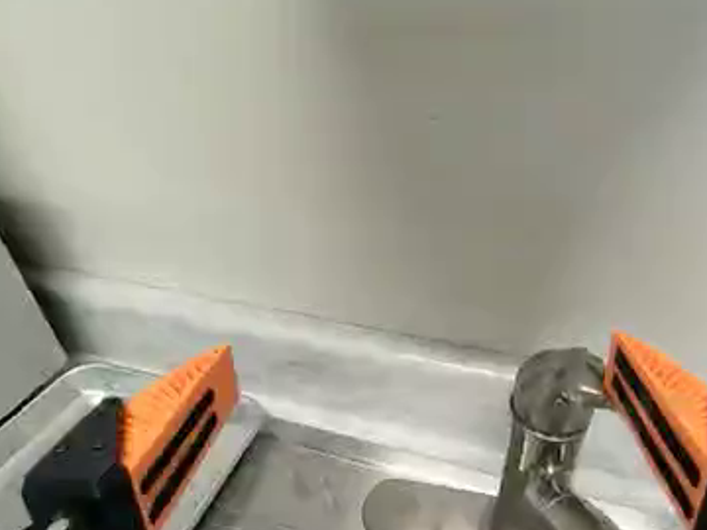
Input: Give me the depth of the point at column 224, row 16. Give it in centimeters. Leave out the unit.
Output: 32.9
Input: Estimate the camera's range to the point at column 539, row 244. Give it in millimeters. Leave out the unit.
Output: 329
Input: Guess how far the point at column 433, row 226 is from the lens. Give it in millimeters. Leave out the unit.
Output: 355
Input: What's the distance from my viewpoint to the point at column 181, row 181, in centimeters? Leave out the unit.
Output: 42.7
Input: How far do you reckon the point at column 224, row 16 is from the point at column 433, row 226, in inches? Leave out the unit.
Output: 8.1
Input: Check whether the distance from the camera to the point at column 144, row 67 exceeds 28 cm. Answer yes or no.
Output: Yes.
